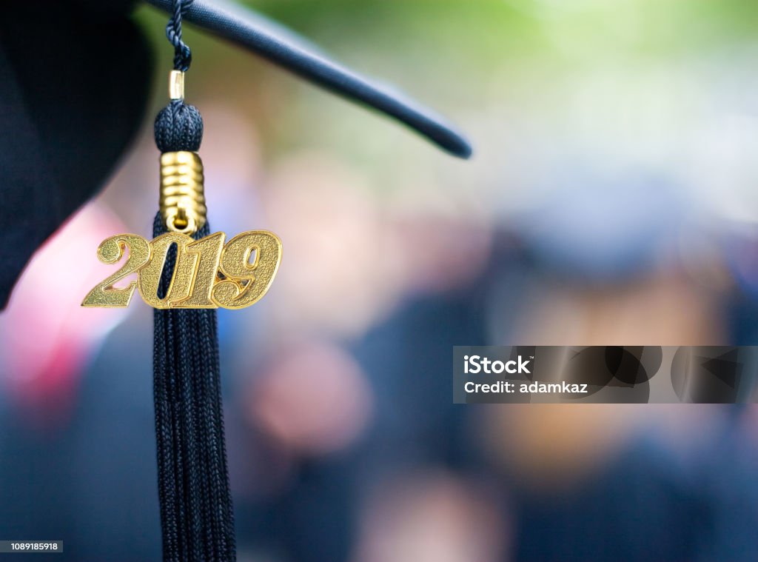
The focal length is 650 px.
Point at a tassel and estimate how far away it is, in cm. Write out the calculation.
Position in the image: (187, 399)
Edge pixels: (176, 99), (198, 558)
Size in pixels = √((198 - 176)² + (558 - 99)²) = 460 px
Actual size ≈ 8.1 cm
Depth = focal length × actual size / size in pixels = 650 × 8.1 / 460 = 11.4 cm
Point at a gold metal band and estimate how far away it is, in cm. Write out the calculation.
Position in the image: (182, 192)
Edge pixels: (179, 152), (186, 233)
Size in pixels = √((186 - 179)² + (233 - 152)²) = 81 px
Actual size ≈ 1.4 cm
Depth = focal length × actual size / size in pixels = 650 × 1.4 / 81 = 11.2 cm
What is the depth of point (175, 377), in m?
0.11
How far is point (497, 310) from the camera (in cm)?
15.0
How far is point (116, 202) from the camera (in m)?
0.15
